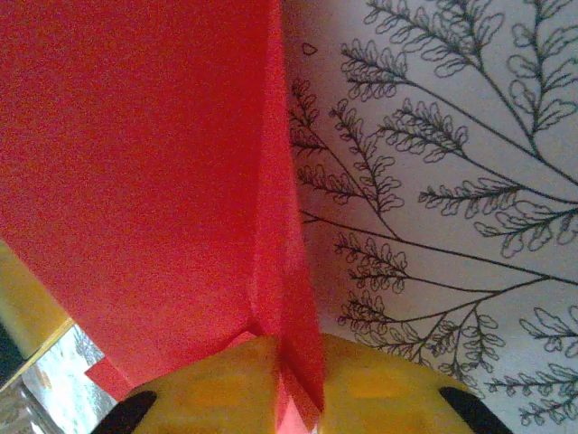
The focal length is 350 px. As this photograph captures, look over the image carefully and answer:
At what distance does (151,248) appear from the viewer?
0.10 meters

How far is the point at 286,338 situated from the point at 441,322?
3.5 cm

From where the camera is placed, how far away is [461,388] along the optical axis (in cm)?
6.3

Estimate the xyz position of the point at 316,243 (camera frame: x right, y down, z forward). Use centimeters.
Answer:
(0.6, 0.7, 9.2)

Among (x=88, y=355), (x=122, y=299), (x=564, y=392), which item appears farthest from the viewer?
(x=88, y=355)

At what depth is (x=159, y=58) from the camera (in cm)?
8.3

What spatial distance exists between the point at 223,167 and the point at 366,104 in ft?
0.13

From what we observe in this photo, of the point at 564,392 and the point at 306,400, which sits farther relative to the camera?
the point at 306,400

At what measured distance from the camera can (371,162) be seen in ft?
0.25

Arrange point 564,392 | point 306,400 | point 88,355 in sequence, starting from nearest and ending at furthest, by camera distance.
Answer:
point 564,392, point 306,400, point 88,355

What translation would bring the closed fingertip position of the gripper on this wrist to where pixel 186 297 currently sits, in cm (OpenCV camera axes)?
(-3.4, -1.0, 1.7)

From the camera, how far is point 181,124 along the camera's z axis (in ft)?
0.29

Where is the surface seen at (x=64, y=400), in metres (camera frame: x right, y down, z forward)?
(-0.239, 0.192, 0.366)

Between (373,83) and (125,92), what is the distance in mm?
59

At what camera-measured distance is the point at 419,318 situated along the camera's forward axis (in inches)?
3.10

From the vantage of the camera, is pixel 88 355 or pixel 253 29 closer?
pixel 253 29

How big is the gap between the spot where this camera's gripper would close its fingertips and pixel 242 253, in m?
0.03

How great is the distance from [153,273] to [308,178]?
0.185ft

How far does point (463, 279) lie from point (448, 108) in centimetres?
3.4

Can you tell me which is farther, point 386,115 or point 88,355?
point 88,355

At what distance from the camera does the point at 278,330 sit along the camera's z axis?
0.09 m

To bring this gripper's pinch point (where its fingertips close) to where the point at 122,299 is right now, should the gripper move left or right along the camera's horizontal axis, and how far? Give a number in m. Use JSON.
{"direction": "left", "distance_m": 0.055}

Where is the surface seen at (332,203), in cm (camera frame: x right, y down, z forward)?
(1.0, -0.3, 8.6)

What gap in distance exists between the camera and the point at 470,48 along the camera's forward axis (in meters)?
0.06

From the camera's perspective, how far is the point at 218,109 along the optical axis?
88mm

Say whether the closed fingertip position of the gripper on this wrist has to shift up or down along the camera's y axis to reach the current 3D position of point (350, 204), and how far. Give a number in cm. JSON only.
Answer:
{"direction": "up", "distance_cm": 3.8}

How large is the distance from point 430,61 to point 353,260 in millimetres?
46
